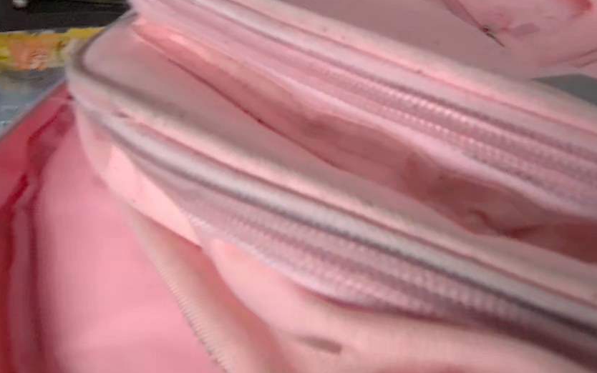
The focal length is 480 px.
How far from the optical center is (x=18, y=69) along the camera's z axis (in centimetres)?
41.7

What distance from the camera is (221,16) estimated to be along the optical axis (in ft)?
0.426

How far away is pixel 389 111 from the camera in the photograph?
110 millimetres

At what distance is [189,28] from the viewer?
13.8 cm

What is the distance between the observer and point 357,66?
0.110 meters

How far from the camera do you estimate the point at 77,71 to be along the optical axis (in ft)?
0.456

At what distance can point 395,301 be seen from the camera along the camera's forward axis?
10.0 centimetres

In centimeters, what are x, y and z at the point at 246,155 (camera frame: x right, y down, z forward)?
(-1.1, -0.7, 11.0)

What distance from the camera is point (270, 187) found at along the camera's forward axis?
10.6 centimetres

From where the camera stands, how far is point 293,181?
0.104m
